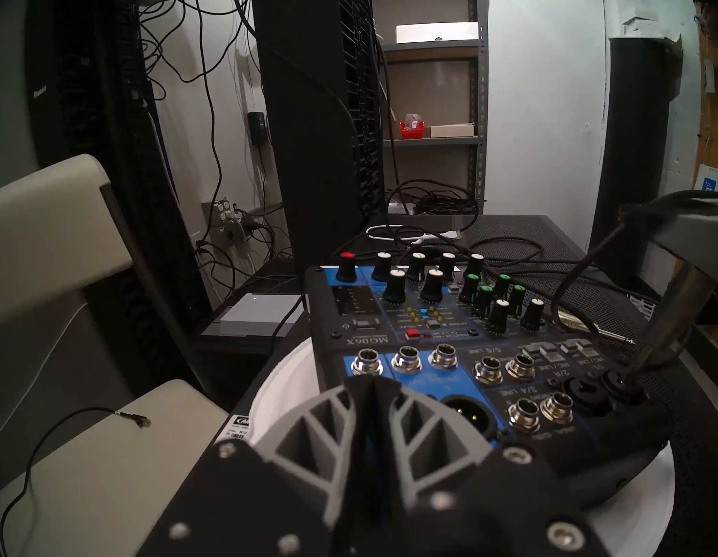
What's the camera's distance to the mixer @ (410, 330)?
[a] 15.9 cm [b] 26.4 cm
a
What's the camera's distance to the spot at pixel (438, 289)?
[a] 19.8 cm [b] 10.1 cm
a
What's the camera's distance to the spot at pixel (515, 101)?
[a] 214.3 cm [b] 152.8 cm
b
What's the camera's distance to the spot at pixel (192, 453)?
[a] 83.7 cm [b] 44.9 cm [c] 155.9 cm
b
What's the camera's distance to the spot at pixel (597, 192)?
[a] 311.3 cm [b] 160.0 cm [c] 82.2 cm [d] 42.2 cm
b
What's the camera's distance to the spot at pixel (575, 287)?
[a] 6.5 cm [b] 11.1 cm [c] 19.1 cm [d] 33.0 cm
d
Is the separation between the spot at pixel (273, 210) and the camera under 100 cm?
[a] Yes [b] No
b
